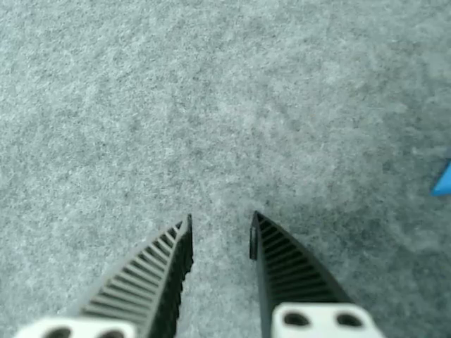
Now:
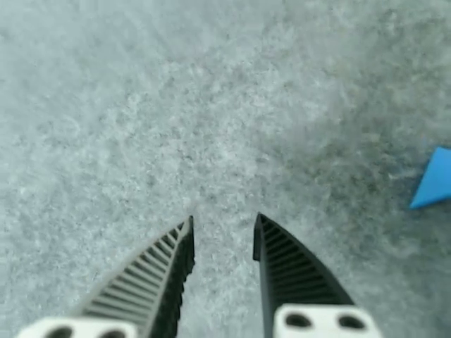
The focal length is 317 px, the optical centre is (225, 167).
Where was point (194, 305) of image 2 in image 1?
hidden
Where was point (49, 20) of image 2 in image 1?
out of view
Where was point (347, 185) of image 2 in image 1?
[358, 160]
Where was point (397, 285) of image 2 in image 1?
[403, 287]
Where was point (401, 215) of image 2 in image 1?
[420, 201]
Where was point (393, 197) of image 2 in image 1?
[413, 179]
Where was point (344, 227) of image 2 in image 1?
[348, 207]
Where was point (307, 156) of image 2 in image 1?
[317, 121]
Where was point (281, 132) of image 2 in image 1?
[292, 92]
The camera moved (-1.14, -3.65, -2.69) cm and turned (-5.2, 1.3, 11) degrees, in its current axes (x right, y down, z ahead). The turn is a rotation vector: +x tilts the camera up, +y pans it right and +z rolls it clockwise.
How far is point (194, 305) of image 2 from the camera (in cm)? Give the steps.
Match in image 1: hidden, so can't triangulate
Depth by eye ≈ 18.8 cm
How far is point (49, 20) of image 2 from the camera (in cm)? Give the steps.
Match in image 1: out of view, so can't triangulate
Depth by eye ≈ 24.5 cm
